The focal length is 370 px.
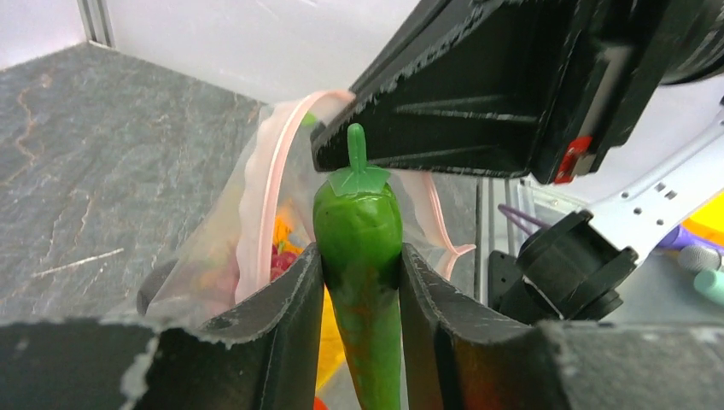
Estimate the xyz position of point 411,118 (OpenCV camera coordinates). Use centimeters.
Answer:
(1.5, -3.0, 12.8)

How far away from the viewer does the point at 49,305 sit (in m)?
0.310

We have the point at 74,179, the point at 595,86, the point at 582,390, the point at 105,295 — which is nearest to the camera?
the point at 582,390

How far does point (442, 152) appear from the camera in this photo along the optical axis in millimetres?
140

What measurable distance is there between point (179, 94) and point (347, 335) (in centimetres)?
56.4

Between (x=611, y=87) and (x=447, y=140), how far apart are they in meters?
0.052

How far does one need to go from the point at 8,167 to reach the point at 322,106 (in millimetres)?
461

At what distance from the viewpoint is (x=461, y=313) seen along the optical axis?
0.259ft

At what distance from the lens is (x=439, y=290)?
0.310ft

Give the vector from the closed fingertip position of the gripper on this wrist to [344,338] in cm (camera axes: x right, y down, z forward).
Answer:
(-0.8, 3.6, 0.2)

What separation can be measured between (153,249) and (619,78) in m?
0.402

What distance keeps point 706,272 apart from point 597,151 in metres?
0.591

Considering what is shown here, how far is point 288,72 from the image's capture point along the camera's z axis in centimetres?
62.1

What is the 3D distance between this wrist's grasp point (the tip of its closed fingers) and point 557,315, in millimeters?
282

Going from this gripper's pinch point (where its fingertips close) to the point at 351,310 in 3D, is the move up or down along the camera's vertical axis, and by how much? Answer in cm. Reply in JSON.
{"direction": "down", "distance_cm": 2.0}

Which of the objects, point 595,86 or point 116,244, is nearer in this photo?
point 595,86

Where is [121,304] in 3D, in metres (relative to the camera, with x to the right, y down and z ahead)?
(-0.219, 0.087, 0.325)

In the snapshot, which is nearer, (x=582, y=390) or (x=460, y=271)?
(x=582, y=390)

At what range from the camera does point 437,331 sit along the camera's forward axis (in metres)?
0.067

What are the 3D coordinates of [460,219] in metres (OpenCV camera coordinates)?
(0.134, 0.019, 0.535)

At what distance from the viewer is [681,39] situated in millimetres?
97

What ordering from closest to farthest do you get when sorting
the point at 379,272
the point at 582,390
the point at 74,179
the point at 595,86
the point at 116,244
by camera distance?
the point at 582,390
the point at 595,86
the point at 379,272
the point at 116,244
the point at 74,179

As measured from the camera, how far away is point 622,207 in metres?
0.320

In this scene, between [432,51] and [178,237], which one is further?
[178,237]

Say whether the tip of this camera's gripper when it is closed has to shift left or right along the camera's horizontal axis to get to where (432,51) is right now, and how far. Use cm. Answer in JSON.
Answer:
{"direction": "right", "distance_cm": 2.2}

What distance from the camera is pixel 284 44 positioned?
594 millimetres

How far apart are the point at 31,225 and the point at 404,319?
415 mm
